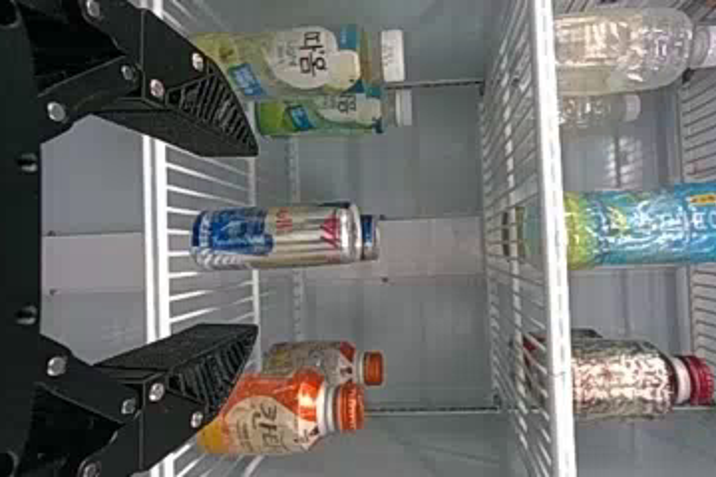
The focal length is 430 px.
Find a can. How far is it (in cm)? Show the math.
Pixel: (291, 235)
Edge pixels: (191, 241), (359, 232)
Size in pixels = √((359 - 191)² + (241 - 232)²) = 168 px
Real size ≈ 13.8 cm
Depth = focal length · real size / size in pixels = 430 · 13.8 / 168 = 35.3 cm
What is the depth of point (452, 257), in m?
0.624
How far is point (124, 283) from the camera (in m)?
0.663
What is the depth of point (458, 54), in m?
0.523
